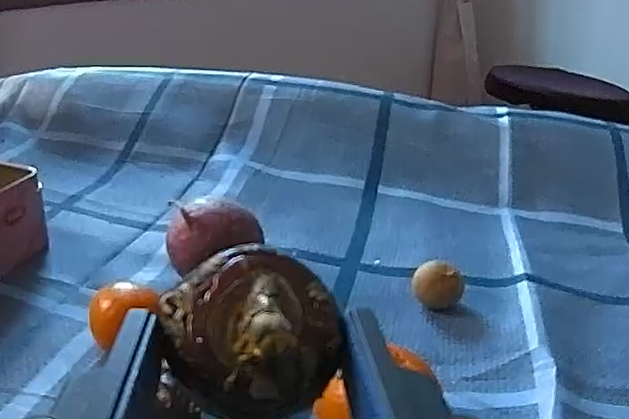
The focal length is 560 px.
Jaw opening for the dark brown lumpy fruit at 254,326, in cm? About 3.6 cm.
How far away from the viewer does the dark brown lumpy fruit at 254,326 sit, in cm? About 10.7 cm.
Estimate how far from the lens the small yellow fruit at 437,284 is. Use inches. About 10.7 in.
